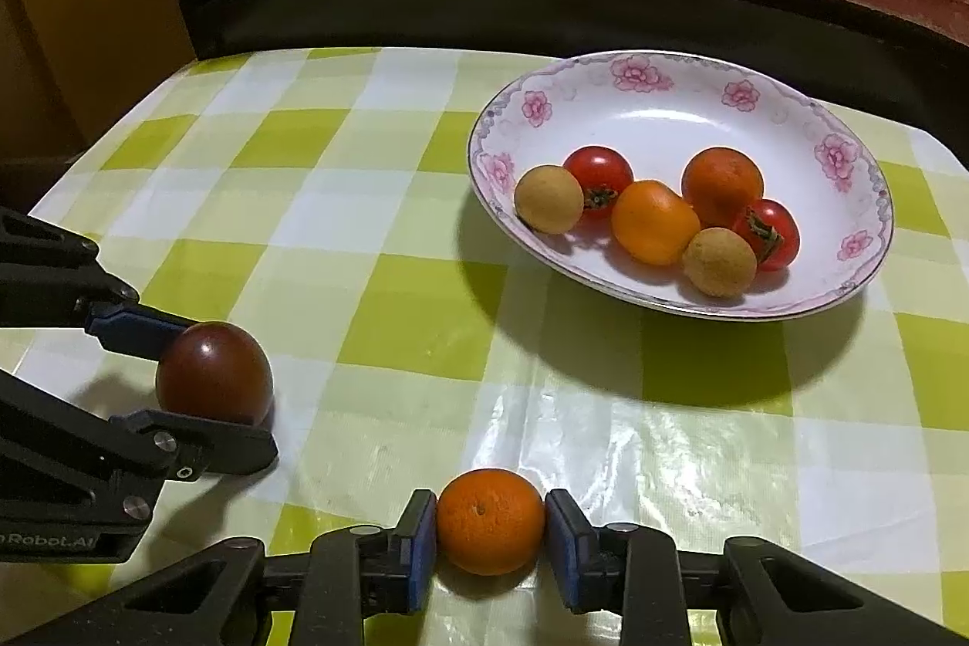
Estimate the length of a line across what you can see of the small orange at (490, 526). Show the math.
Real span: about 2.7 cm
Edges: (490, 468), (490, 575)
Span in pixels = 575 - 468 = 107 px
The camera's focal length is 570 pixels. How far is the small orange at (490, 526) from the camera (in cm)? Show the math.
Depth = focal length * real span / span in pixels = 570 * 2.7 / 107 = 14.4 cm
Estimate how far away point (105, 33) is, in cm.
53.9
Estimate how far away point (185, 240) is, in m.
0.249
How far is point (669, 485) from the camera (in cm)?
17.1
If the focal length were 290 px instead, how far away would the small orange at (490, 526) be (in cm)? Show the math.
Depth = focal length * real span / span in pixels = 290 * 2.7 / 107 = 7.3 cm
